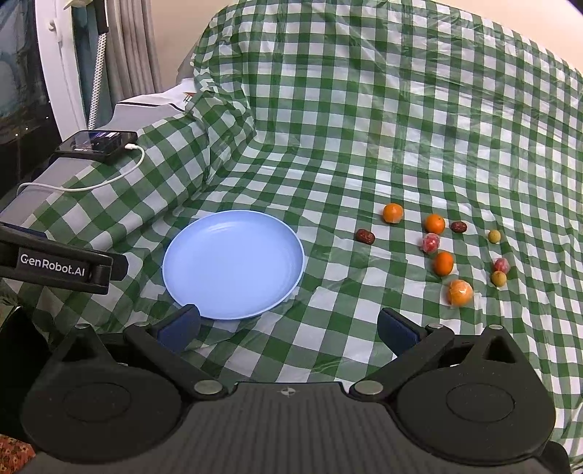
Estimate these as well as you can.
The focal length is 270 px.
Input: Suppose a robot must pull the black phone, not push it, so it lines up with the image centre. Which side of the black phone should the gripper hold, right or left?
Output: right
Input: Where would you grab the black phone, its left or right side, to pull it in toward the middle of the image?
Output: right
